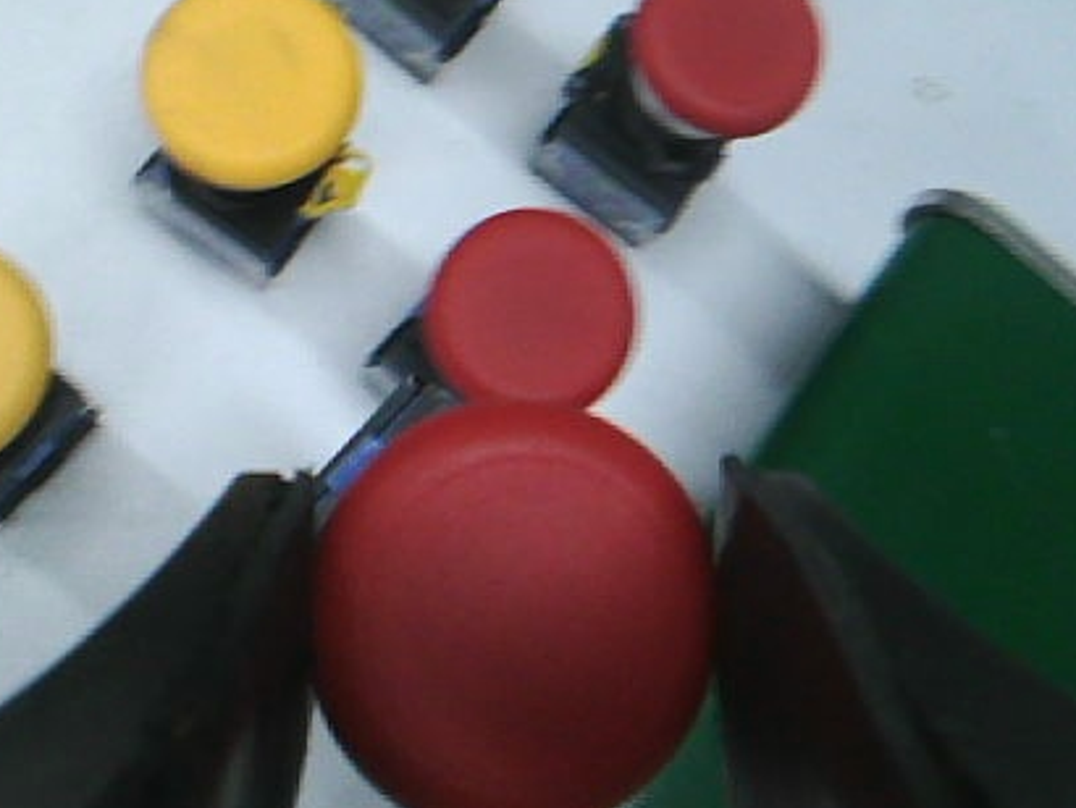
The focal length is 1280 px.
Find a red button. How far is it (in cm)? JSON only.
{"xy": [515, 565], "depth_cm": 11.1}
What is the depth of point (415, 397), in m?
0.259
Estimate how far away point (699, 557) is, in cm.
11.7
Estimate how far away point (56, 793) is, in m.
0.067
